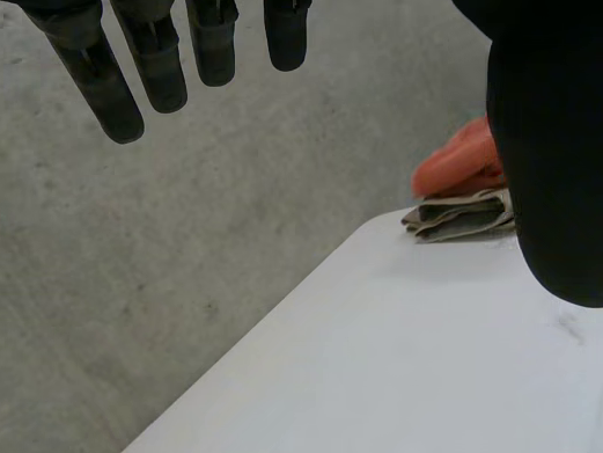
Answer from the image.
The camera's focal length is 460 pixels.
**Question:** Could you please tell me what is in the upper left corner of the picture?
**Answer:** Black robotic fingers

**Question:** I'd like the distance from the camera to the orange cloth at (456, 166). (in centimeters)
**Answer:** Roughly 63.1 centimeters.

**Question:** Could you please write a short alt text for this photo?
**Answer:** Black robotic fingers above a white surface with folded fabric at its far edge.

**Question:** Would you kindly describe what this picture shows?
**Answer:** A black robotic hand reaches over a white tabletop-like surface holding a folded brownish cloth and an orange cloth-like item, with a grey concrete-looking floor beyond.

